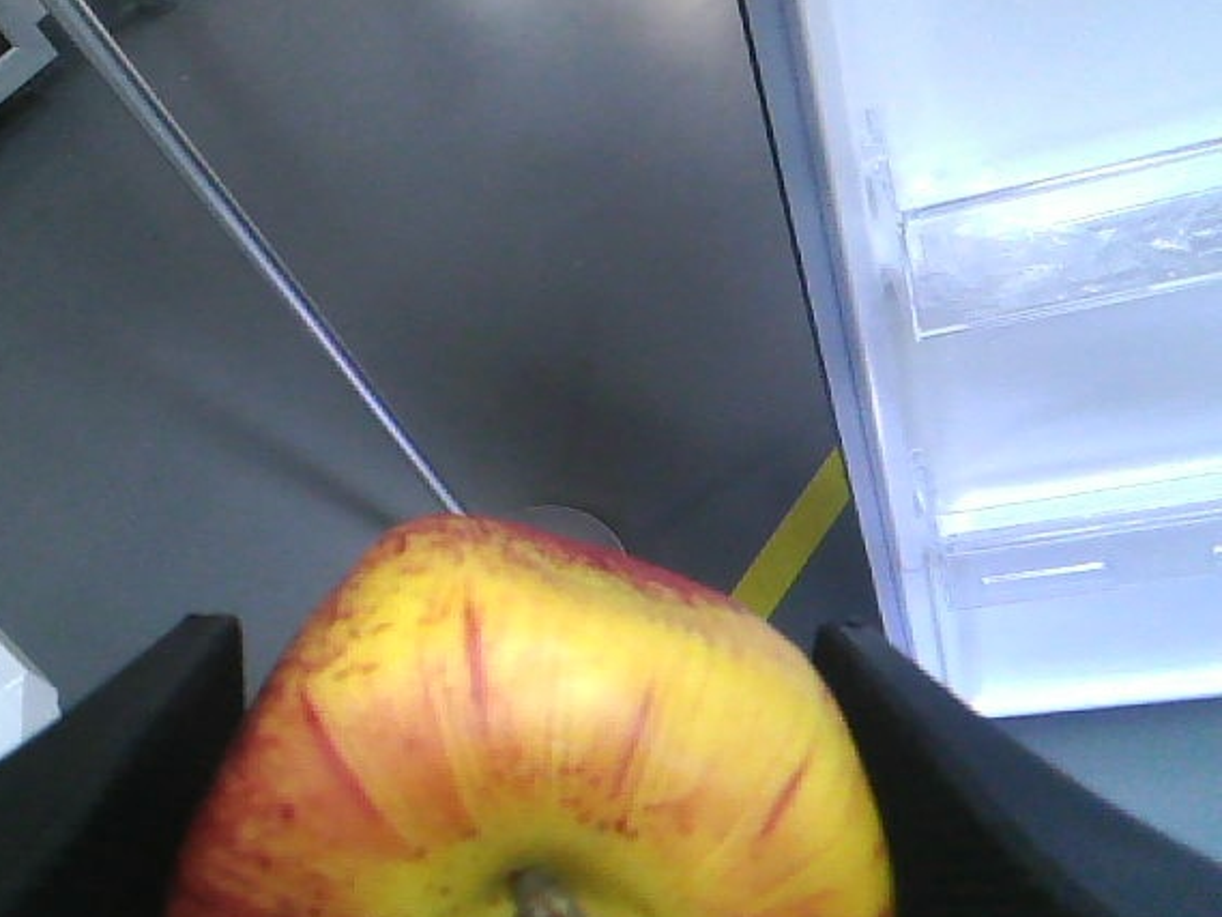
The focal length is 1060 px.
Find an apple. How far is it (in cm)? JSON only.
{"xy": [527, 754], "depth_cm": 8.6}
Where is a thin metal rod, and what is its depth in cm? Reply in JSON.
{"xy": [175, 142], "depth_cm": 83.8}
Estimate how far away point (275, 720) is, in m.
0.092
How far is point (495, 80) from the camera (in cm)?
222.2
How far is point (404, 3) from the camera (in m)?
2.607
